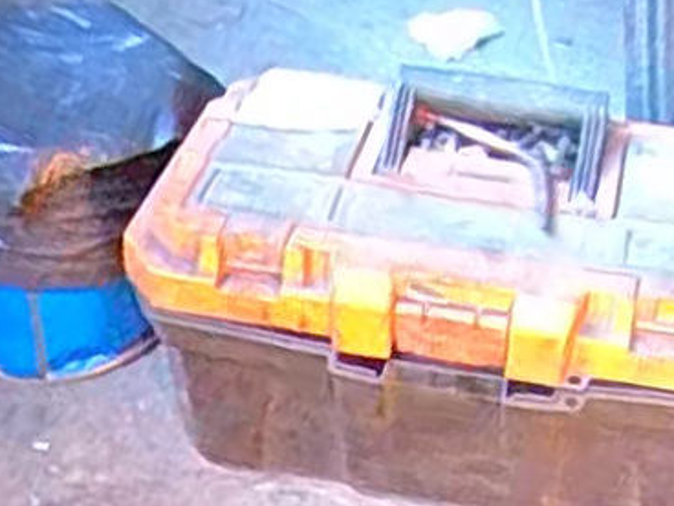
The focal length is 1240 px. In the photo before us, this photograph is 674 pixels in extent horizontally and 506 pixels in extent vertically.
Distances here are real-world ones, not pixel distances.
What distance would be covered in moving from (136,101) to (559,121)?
0.275 meters

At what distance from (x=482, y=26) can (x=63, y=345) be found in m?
0.535

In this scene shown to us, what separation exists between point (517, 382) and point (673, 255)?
0.370 feet

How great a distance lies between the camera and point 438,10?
3.995 feet

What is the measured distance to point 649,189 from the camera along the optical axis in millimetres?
711

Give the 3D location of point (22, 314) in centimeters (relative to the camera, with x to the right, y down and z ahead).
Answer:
(-20.6, 4.0, 86.8)

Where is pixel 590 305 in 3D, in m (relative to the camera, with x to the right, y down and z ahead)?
(0.136, 0.028, 0.654)

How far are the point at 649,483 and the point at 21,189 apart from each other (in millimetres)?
416

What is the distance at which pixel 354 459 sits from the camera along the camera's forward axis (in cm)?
78.0

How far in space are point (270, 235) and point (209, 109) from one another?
0.128m

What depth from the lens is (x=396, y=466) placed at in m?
0.768

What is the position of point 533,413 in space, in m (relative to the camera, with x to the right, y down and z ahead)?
(0.111, 0.091, 0.696)

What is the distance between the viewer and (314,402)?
29.39 inches

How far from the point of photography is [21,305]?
2.819 feet

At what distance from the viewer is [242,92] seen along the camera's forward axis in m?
0.801

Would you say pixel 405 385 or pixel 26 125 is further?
pixel 26 125

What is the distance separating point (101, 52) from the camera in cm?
86.4

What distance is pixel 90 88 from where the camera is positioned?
84.1 cm

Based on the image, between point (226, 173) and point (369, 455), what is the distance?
0.631ft
